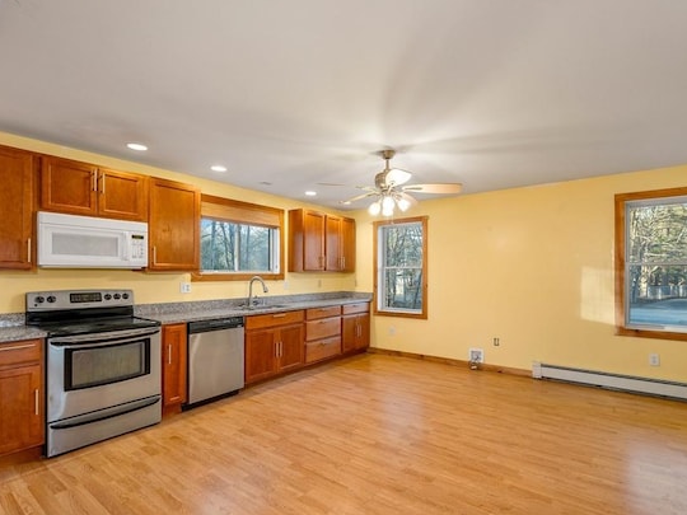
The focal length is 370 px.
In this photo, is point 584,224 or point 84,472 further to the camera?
point 584,224

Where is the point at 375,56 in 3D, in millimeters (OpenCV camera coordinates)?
(170, -1023, 1864)

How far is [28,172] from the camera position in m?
2.96

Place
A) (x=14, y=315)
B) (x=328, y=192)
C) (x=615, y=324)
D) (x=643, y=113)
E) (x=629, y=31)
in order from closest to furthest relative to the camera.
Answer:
(x=629, y=31) < (x=643, y=113) < (x=14, y=315) < (x=615, y=324) < (x=328, y=192)

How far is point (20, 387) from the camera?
2636 mm

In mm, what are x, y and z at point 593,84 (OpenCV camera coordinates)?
(1460, -1009, 2056)

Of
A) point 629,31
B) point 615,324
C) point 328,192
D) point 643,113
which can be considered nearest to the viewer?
point 629,31

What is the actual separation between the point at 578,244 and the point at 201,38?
4298 mm

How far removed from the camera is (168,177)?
4.09 m

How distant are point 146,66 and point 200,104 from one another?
0.46 metres

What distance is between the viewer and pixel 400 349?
5673mm

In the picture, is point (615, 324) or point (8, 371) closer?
point (8, 371)

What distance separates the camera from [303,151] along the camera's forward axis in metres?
3.34

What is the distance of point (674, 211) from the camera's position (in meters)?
3.70

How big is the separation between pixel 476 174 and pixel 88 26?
349cm

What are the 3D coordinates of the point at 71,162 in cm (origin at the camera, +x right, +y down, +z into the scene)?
(-222, -79, 317)

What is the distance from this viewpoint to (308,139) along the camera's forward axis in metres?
3.03

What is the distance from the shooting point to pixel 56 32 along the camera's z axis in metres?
1.78

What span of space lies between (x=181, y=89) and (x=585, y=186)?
13.9 ft

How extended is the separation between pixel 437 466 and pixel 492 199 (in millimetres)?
3538

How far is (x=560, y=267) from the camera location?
4.31m

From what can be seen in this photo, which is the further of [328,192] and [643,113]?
[328,192]

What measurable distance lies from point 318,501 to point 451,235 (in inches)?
154
